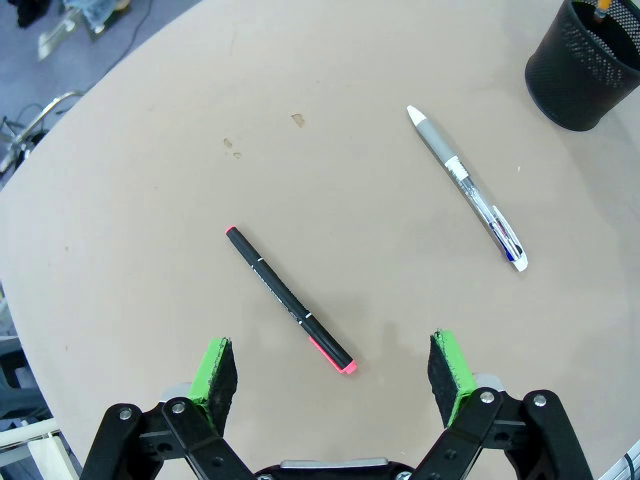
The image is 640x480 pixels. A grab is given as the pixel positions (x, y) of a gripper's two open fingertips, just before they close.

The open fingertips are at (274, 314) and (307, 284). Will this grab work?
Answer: Yes

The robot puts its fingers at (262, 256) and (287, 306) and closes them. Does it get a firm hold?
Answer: No

